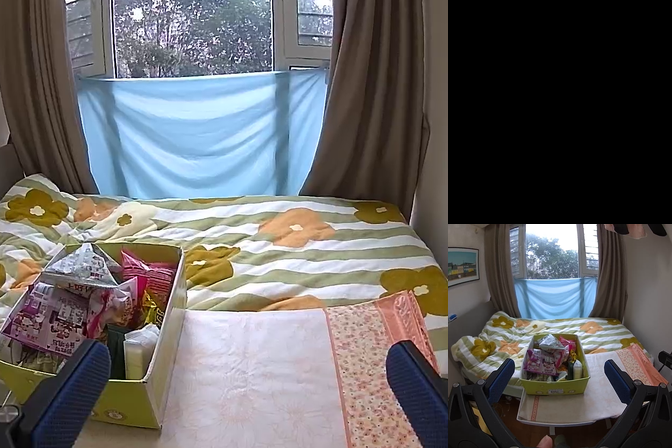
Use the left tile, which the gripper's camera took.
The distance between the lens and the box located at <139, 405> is 0.350 meters.
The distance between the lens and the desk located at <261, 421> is 0.390 meters.
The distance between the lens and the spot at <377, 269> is 0.964 meters.
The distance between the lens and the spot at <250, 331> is 0.556 meters.
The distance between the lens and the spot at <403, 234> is 1.130 meters.
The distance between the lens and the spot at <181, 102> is 1.623 meters.
